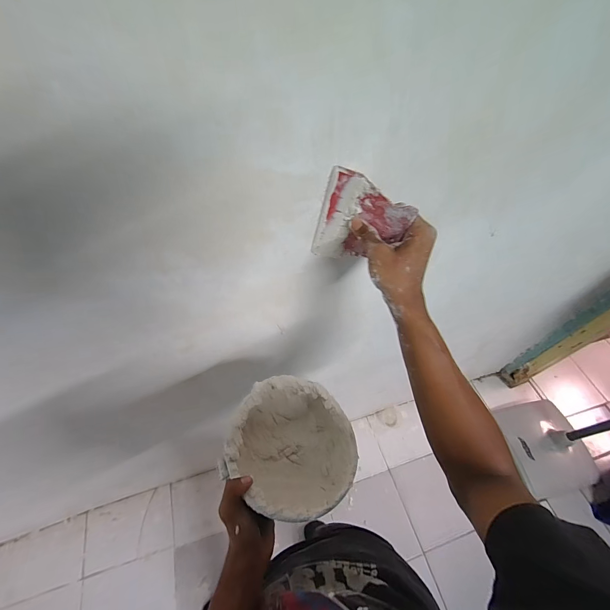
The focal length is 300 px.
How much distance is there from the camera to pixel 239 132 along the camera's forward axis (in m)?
0.266

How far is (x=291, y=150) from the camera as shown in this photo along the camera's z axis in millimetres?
296

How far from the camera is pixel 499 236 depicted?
1.118 meters

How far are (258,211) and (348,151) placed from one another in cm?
11.4

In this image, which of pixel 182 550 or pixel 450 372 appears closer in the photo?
pixel 450 372

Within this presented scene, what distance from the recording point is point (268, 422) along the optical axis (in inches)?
19.75

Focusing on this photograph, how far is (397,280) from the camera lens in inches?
13.02

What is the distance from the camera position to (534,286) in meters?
1.112

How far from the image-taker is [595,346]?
5.095 feet

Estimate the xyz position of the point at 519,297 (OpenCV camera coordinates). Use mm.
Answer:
(838, -31, 1185)

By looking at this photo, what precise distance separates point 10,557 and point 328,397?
132.1 cm

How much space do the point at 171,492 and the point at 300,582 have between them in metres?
0.986

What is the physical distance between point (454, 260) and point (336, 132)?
1171 mm

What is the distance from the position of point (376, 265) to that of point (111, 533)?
4.542ft

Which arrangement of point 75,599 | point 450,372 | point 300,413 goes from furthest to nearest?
1. point 75,599
2. point 300,413
3. point 450,372

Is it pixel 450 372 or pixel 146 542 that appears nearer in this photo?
pixel 450 372

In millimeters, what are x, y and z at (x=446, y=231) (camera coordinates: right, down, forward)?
(585, -304, 1252)

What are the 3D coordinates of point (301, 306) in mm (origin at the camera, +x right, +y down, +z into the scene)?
(-7, 3, 515)

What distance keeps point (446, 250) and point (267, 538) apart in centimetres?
123.2

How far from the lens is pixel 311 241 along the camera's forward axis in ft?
1.304

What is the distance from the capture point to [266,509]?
37.5 centimetres

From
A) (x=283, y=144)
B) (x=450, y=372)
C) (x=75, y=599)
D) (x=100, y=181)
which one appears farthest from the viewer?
(x=75, y=599)

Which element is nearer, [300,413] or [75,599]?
[300,413]
